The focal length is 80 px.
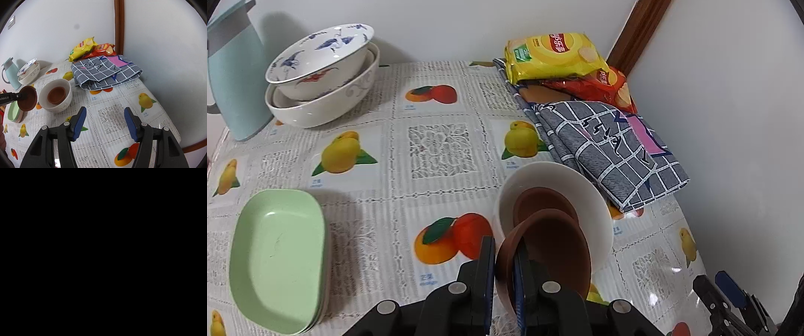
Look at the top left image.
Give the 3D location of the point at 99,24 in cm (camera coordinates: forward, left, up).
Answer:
(42.1, 4.1, 44.0)

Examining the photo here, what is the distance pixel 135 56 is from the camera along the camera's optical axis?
46.1cm

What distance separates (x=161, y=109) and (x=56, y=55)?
65.9cm

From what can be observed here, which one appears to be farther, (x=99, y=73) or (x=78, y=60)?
(x=78, y=60)

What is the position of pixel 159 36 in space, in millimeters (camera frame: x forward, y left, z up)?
(230, -237, 226)

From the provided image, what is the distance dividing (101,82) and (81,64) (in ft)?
0.452

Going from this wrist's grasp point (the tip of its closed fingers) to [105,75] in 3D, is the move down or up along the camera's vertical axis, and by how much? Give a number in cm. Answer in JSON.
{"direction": "up", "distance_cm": 8.0}

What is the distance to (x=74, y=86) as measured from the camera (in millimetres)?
303

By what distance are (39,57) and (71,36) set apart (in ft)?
0.908

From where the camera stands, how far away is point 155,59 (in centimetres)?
31.6

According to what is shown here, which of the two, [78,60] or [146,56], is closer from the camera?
[146,56]

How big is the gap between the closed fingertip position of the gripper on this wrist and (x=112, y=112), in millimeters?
100

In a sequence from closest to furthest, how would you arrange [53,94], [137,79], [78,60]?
[53,94] < [137,79] < [78,60]

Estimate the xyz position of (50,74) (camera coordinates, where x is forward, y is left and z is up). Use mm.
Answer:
(376, 317, 82)

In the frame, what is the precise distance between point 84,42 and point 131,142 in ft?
1.617

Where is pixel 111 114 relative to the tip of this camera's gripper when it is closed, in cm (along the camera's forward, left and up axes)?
(8.9, -1.6, -3.7)

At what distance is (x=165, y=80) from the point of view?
0.291 meters

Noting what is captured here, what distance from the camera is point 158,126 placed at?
173 millimetres

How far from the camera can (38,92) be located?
0.284 meters

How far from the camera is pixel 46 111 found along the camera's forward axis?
0.733 ft

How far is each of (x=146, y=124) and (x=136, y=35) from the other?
48.0 cm

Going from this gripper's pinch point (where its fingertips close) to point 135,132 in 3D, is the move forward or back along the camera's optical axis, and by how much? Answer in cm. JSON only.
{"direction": "back", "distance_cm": 6.3}

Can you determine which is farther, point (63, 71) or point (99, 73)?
point (63, 71)

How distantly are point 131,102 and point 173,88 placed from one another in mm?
222

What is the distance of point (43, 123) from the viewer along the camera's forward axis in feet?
0.617

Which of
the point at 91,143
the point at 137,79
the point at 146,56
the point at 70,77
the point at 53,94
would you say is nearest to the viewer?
the point at 91,143

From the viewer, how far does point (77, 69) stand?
0.284m
